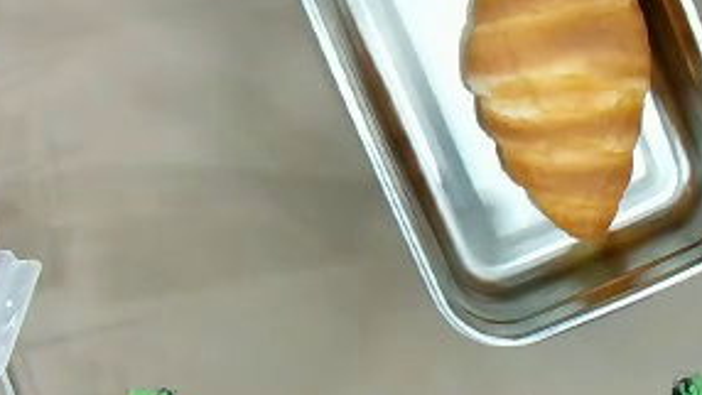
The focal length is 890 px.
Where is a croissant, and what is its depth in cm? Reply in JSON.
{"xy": [558, 69], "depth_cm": 31.8}
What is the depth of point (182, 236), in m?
0.376
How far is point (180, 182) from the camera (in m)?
0.373
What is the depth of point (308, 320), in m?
0.379
